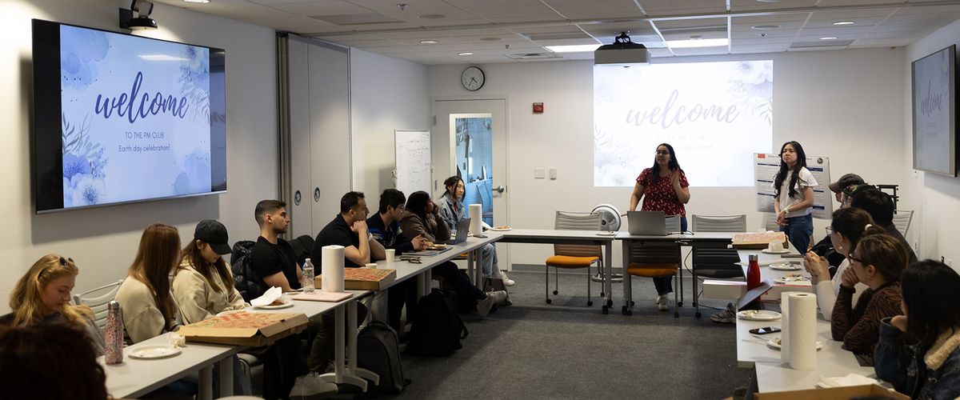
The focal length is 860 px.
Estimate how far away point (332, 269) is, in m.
4.77
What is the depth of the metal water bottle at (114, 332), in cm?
327.5
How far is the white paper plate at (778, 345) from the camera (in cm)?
352.3
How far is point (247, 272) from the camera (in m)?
5.08
